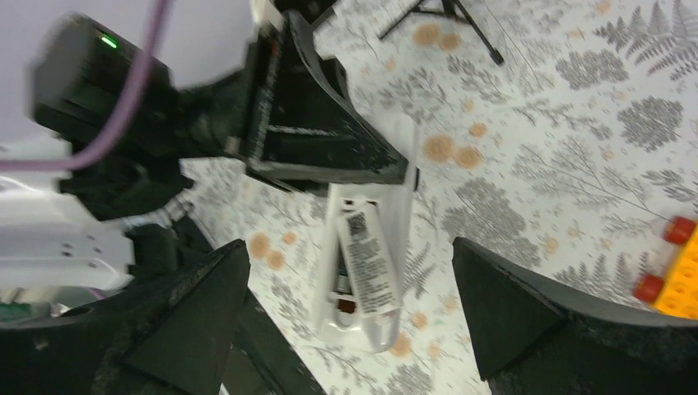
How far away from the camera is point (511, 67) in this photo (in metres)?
0.46

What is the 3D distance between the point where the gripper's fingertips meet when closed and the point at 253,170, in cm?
8.2

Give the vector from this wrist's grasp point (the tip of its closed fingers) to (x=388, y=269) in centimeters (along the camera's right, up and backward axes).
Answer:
(1.9, -1.6, -3.1)

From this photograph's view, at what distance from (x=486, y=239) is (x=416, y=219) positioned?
0.09 meters

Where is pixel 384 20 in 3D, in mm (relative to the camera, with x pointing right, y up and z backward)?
(51, 285, -557)

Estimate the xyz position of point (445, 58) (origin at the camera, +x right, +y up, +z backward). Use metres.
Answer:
(0.132, 0.203, -0.500)

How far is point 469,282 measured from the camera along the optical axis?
0.13 m

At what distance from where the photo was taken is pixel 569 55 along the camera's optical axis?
435mm

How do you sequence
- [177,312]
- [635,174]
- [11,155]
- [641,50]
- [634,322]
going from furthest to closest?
1. [641,50]
2. [635,174]
3. [11,155]
4. [177,312]
5. [634,322]

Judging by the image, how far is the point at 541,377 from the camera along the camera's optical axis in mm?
78

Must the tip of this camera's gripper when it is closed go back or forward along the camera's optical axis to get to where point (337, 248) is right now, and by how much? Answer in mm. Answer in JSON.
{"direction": "forward", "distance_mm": 45}

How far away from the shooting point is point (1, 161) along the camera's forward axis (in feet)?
0.81

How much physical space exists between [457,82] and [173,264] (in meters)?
0.46

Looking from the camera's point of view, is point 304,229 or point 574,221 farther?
point 304,229

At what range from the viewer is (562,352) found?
0.07 m

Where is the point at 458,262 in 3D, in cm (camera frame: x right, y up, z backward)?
(4.2, -2.4, -13.9)

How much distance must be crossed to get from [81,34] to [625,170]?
49.1 cm

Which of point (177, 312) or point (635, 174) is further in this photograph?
point (635, 174)

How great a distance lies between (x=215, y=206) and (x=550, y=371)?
0.60m

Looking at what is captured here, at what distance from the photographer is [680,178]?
0.36 meters

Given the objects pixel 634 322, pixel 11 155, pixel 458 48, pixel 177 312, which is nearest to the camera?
pixel 634 322

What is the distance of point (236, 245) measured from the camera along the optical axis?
13.4 cm

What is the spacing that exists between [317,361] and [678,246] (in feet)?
1.40

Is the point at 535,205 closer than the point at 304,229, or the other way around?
the point at 535,205

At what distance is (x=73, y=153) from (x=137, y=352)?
0.24 meters

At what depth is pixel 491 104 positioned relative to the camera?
0.46 meters

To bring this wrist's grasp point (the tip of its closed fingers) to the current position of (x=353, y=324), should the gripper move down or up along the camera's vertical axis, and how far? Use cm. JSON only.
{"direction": "down", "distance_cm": 4.4}
